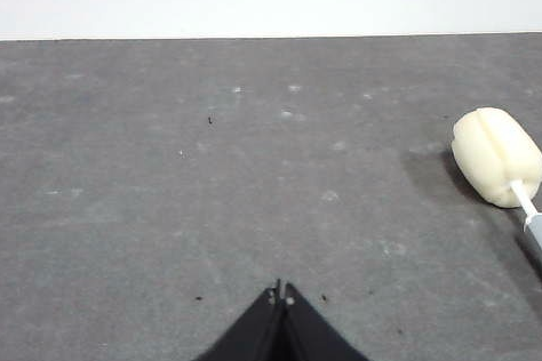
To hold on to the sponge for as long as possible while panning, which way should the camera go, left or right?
right
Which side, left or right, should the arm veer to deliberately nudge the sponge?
right
